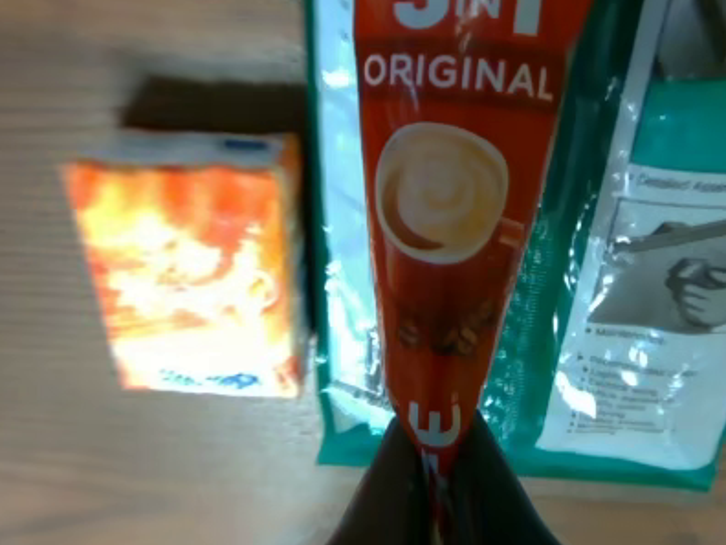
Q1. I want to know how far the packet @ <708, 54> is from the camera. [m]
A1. Maybe 0.123 m.

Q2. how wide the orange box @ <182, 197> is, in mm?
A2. Just about 51 mm.

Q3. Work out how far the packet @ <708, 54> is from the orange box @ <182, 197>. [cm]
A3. About 12.0 cm apart.

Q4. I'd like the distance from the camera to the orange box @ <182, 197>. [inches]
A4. Roughly 5.4 in.

